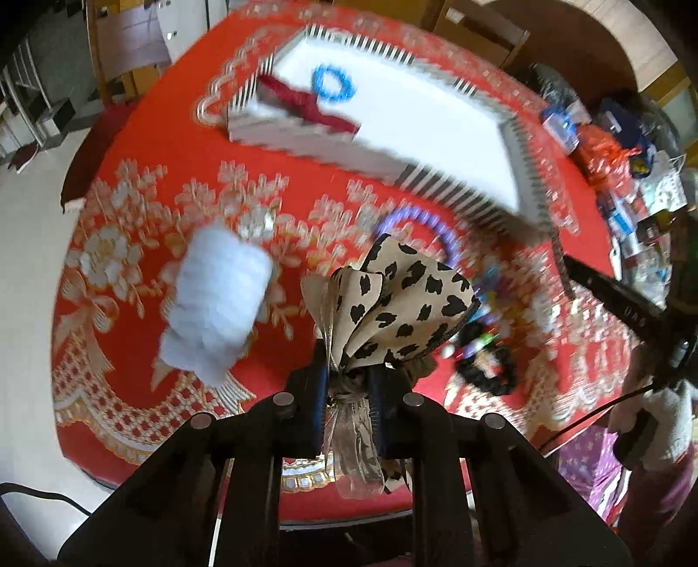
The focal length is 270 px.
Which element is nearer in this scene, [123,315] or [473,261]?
[123,315]

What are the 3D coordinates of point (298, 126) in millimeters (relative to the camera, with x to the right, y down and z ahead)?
(-34, -115, 168)

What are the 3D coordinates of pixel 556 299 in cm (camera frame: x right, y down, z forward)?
(25.3, 1.7, 25.1)

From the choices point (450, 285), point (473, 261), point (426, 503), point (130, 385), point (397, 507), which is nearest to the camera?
point (426, 503)

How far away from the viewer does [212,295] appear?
122 mm

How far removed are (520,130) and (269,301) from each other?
39.2 centimetres

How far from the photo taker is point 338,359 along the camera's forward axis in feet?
0.312

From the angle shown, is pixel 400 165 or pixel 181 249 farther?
pixel 400 165

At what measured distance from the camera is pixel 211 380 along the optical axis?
0.409ft

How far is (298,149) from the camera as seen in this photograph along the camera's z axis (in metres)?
0.191

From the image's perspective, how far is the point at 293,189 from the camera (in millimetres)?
192

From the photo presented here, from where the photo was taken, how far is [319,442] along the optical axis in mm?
61

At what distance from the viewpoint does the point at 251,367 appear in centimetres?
15.2

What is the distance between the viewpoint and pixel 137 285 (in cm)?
14.2

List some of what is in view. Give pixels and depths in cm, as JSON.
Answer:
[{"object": "leopard-print bow", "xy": [392, 300], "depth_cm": 9.6}, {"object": "black scrunchie", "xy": [488, 370], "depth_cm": 19.6}]

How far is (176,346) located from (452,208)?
23.7cm

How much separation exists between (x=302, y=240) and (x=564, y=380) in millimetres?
328

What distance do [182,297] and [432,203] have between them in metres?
0.208
